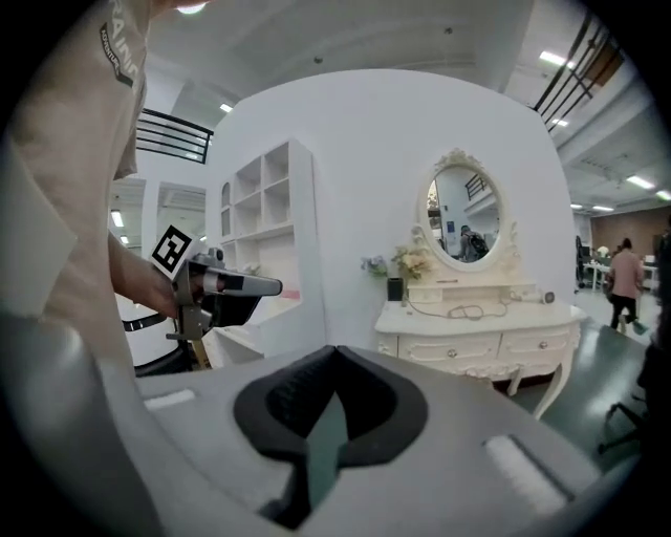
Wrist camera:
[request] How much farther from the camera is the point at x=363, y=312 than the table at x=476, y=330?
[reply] 69.6 centimeters.
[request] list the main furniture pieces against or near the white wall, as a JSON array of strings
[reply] ["dressing table", "oval mirror", "shelving unit"]
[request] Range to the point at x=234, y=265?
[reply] 149.8 centimeters.
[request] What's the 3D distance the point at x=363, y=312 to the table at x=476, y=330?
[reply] 77.5 centimeters.
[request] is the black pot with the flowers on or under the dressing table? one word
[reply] on
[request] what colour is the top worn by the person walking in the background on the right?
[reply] dusty pink
